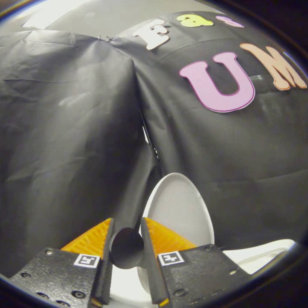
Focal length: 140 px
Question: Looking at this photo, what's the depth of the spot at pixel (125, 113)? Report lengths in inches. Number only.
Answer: 18.5

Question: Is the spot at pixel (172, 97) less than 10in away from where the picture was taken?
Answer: No.

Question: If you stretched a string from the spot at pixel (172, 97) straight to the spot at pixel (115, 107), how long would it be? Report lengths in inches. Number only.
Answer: 10.5

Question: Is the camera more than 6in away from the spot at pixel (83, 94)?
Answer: Yes.

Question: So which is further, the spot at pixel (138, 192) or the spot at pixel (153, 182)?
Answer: spot at pixel (153, 182)

